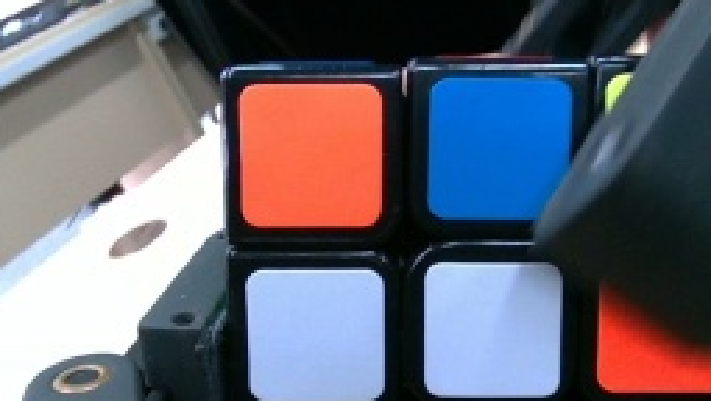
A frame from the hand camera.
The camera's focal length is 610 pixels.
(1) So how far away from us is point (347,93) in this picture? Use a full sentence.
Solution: From where the picture was taken, point (347,93) is about 70 millimetres away.
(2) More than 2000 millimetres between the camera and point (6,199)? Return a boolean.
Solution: false
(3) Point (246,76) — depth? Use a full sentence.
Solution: From the look of it, point (246,76) is 71 millimetres from the camera.
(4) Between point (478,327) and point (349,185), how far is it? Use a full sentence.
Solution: From point (349,185) to point (478,327) it is 22 millimetres.
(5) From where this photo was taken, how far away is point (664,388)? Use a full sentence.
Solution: Point (664,388) has a depth from the camera of 67 millimetres.
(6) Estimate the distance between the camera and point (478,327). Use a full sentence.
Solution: The z-distance from the camera to point (478,327) is 70 millimetres.
